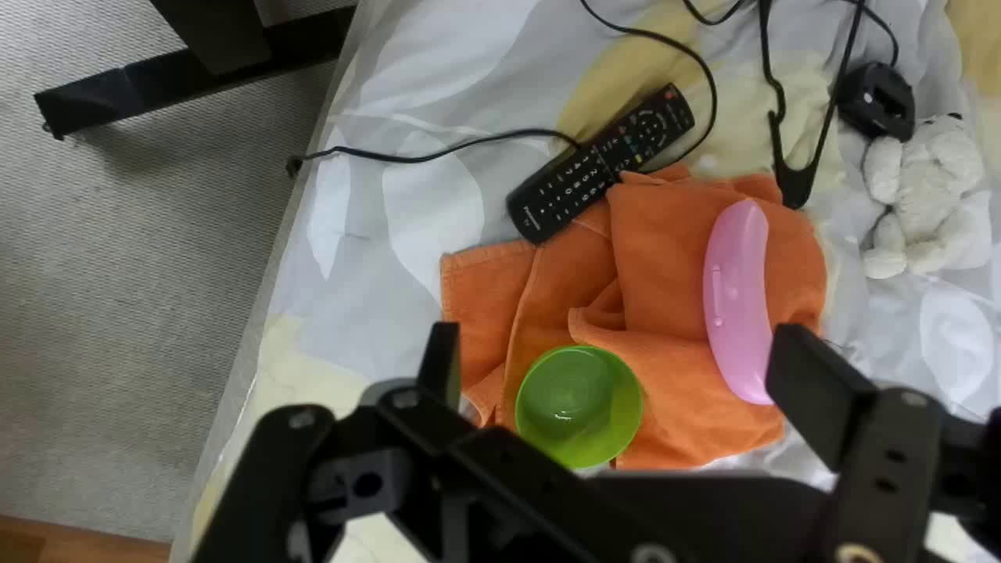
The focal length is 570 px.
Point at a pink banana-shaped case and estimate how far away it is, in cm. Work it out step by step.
Pixel: (737, 301)
Edge pixels: (733, 204), (741, 400)
Size in pixels = √((741 - 733)² + (400 - 204)²) = 196 px
True size ≈ 17.5 cm
Depth = focal length × true size / size in pixels = 570 × 17.5 / 196 = 50.9 cm
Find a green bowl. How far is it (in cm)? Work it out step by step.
Pixel: (579, 407)
Edge pixels: (529, 369), (632, 440)
Size in pixels = √((632 - 529)² + (440 - 369)²) = 125 px
True size ≈ 11.5 cm
Depth = focal length × true size / size in pixels = 570 × 11.5 / 125 = 52.4 cm
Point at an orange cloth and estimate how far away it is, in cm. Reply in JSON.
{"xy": [657, 257], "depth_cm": 52.2}
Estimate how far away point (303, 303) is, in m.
0.52
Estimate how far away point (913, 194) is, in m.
0.67
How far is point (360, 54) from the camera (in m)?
0.55
